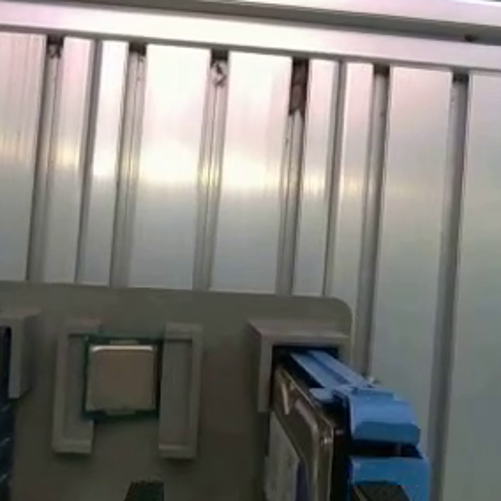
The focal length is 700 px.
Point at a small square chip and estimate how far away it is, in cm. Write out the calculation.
Location: (119, 376)
Endpoints: (121, 343), (121, 415)
Span in the image = 415 - 343 = 72 px
Physical span ≈ 3.3 cm
Depth = focal length × physical span / span in the image = 700 × 3.3 / 72 = 32.1 cm
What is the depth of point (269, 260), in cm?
34.0
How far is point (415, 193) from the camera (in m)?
0.344
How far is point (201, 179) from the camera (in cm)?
34.5
